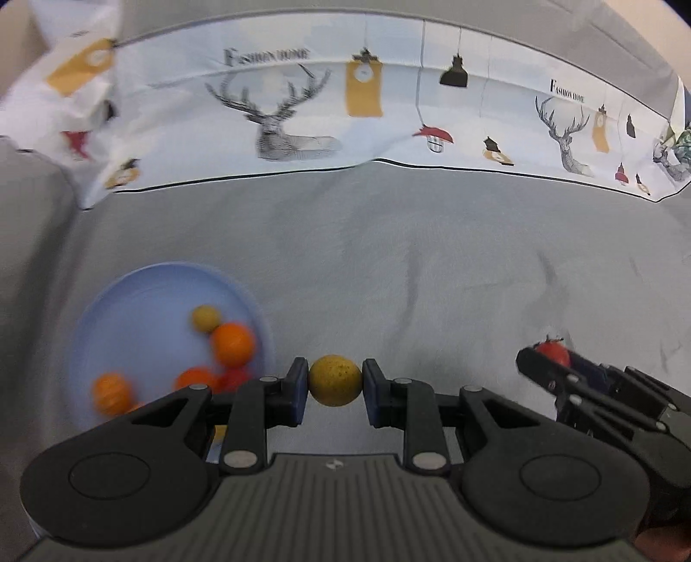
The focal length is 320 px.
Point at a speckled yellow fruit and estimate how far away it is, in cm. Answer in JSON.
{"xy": [334, 375], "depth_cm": 12.7}
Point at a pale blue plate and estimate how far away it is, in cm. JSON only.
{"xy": [135, 330], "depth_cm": 25.7}
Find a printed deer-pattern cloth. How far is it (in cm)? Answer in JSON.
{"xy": [281, 92], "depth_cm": 43.8}
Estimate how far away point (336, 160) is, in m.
0.416
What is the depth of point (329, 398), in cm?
12.6
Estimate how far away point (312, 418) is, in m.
0.248
